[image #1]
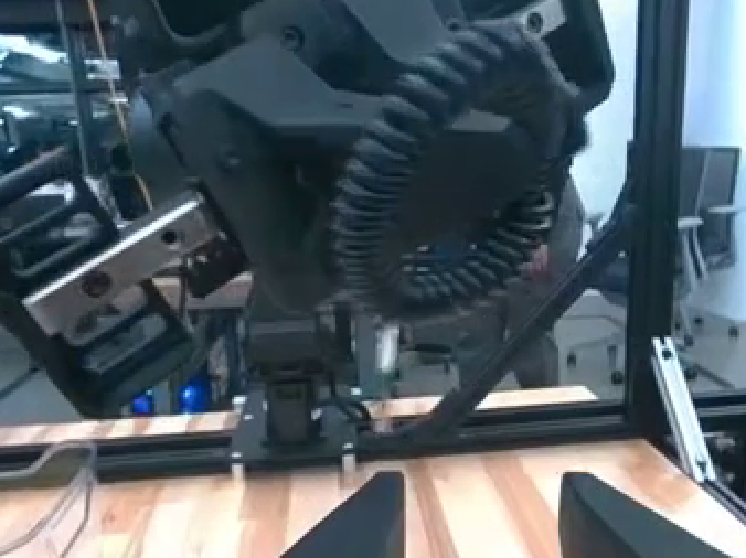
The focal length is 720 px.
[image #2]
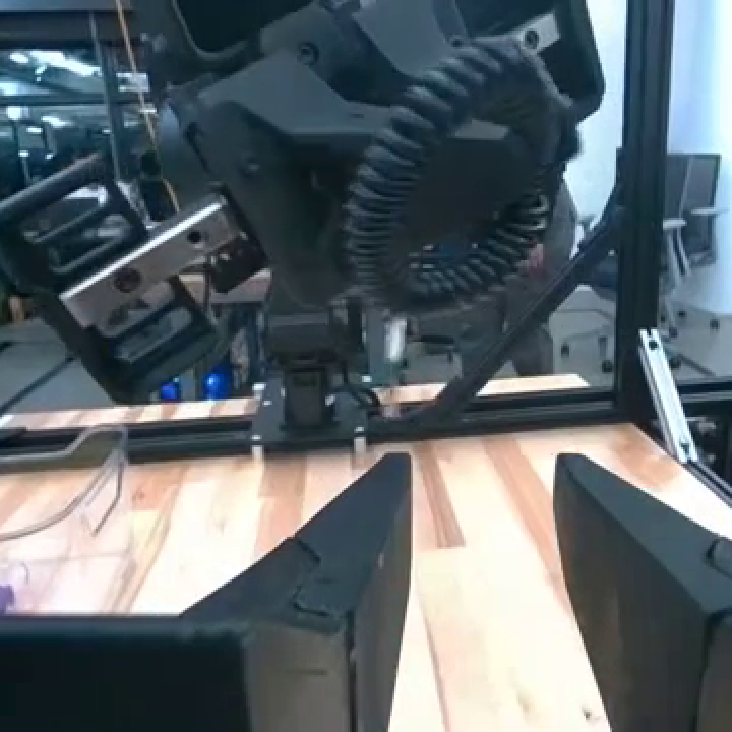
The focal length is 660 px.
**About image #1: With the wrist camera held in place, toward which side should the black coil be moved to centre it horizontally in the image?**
Left.

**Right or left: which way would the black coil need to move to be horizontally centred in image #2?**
Left.

